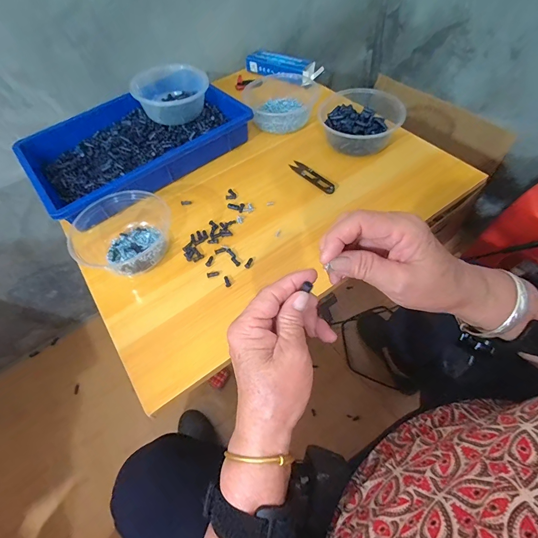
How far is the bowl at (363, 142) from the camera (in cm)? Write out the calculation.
Opposite edges: (318, 117), (406, 117)
Real size ≈ 15.5 cm
Size in the image = 406 - 318 = 88 px
Focal length ≈ 320 px
Distance = focal length · real size / size in the image = 320 · 15.5 / 88 = 56.4 cm
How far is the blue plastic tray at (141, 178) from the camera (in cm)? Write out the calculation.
Opposite edges: (36, 192), (242, 102)
Real size ≈ 41.9 cm
Size in the image = √((242 - 36)² + (192 - 102)²) = 225 px
Distance = focal length · real size / size in the image = 320 · 41.9 / 225 = 59.6 cm
